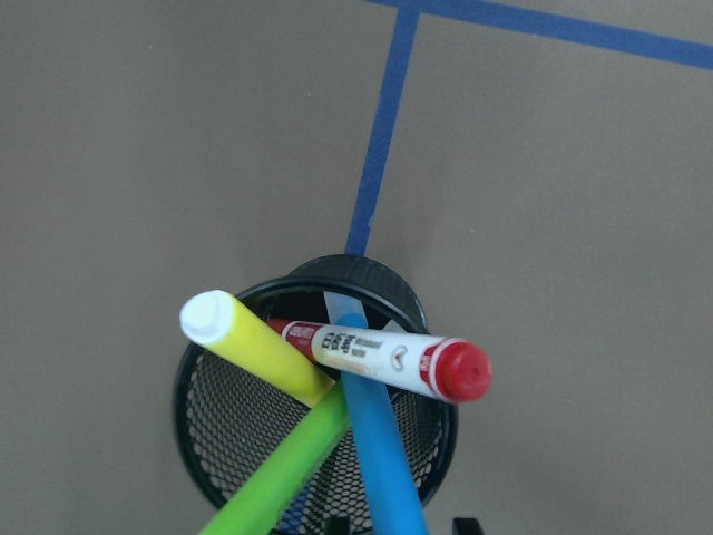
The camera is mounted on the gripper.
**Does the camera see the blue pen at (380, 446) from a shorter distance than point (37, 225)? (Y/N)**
Y.

